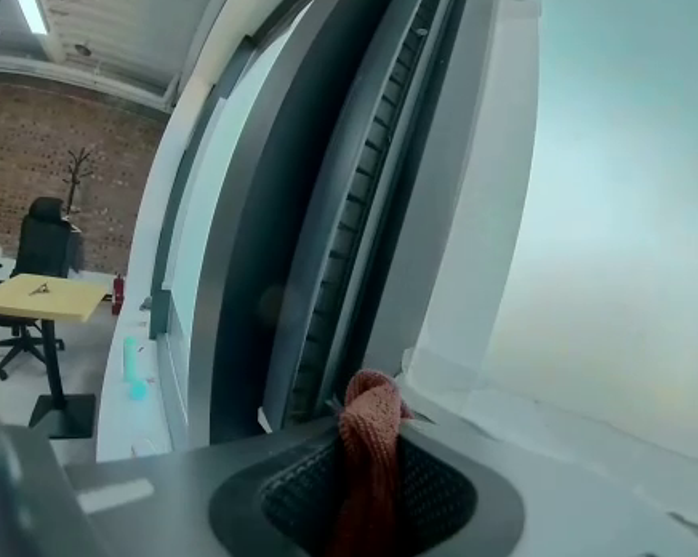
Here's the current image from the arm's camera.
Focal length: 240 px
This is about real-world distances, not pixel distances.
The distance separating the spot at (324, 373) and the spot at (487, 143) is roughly 7.3 inches.
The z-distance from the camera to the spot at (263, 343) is 5.3 inches.
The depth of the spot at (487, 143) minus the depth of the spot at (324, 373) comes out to 0.8 inches.
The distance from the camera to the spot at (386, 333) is 5.4 inches.
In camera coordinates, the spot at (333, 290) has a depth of 4.8 inches.
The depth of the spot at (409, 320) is 5.9 inches.
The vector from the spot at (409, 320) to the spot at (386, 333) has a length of 0.8 inches.
